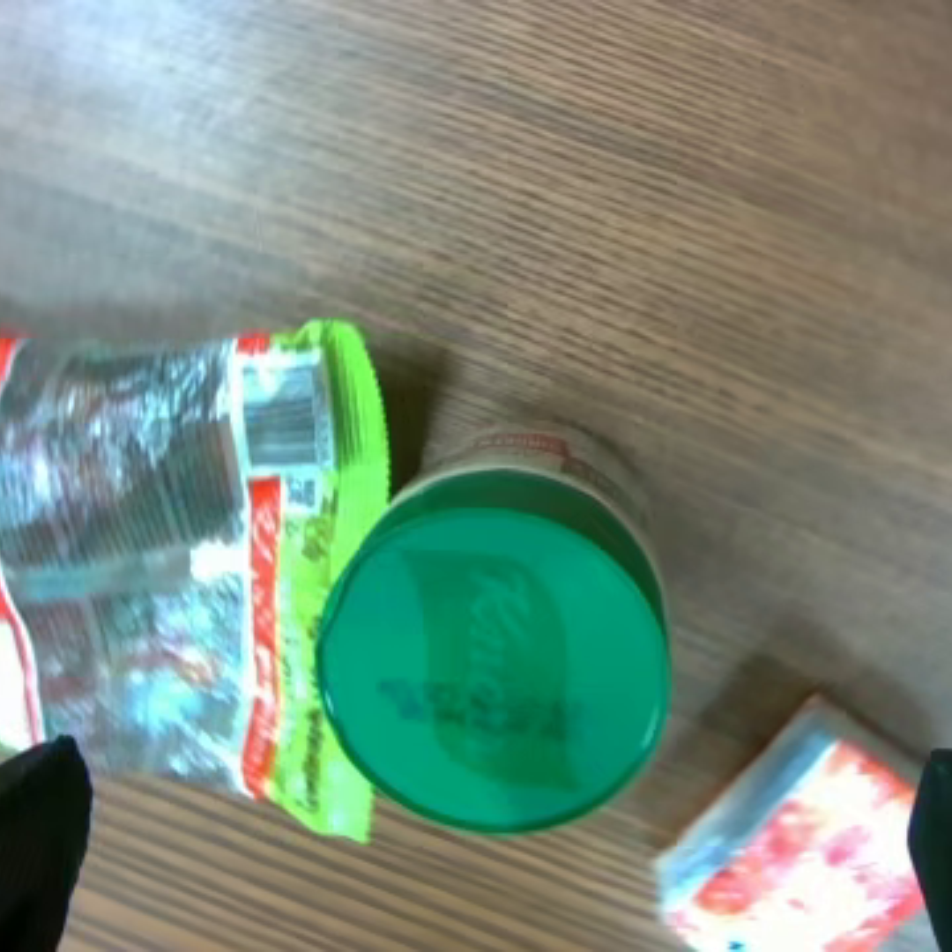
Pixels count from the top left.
Input: left/right + up/down from the tool axis to the red-orange snack packet at column 786, row 871
(in millimeters)
Output: 73 mm to the right / 112 mm down.
Input: Would the gripper still be short of the red-orange snack packet at column 786, row 871 after advancing 170 mm in the direction it points? (Y/N)
Output: N.
